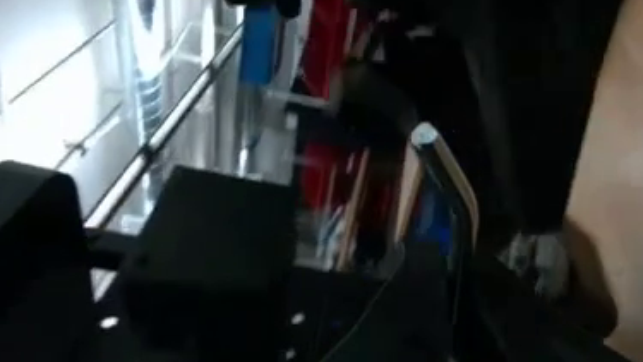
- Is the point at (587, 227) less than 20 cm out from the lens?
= No.
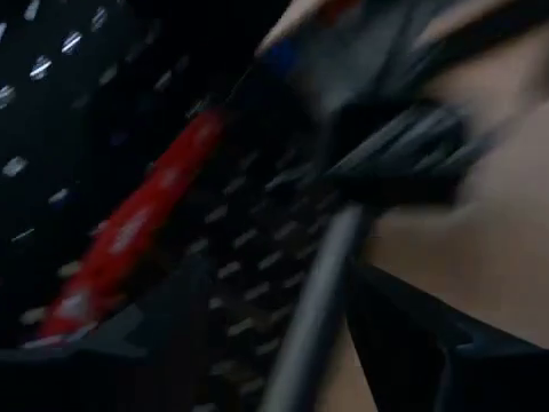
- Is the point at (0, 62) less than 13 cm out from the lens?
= No.
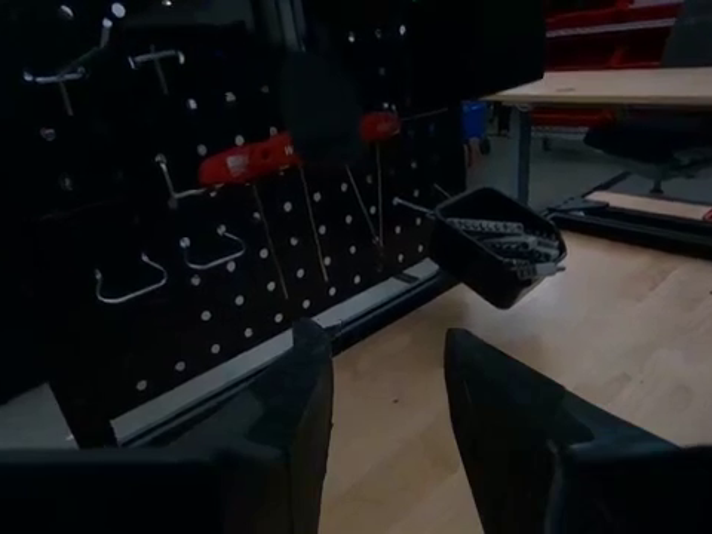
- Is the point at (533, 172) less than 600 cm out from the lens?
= Yes.
